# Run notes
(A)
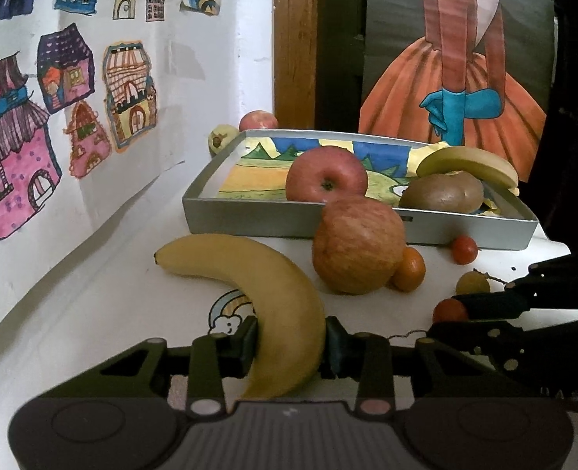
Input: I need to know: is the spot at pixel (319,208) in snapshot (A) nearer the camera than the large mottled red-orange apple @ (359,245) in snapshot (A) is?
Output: No
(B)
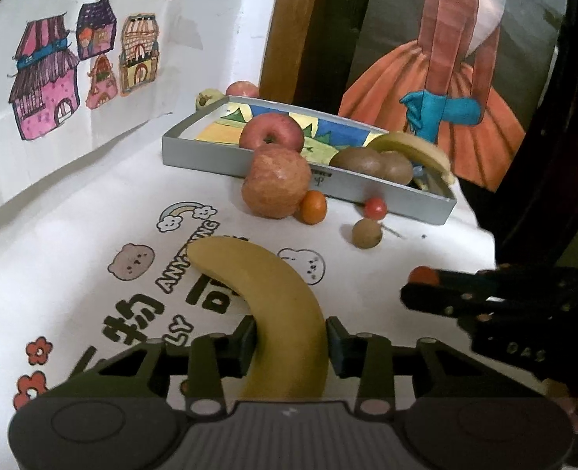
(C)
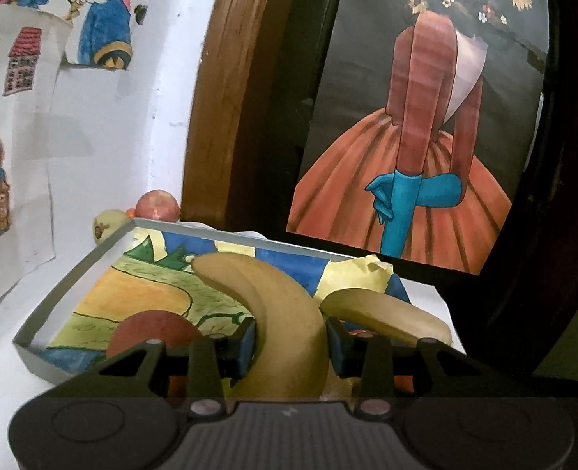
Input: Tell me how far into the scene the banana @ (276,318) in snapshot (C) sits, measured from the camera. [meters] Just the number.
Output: 0.136
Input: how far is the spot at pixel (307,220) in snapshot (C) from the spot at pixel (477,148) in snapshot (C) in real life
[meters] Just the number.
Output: 0.475
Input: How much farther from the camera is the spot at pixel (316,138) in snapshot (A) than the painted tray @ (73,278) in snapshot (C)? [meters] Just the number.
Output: 0.218
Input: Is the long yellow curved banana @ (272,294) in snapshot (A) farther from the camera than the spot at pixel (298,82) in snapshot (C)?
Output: No
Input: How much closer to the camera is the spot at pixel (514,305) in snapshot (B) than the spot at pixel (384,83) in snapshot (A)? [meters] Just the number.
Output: 0.531
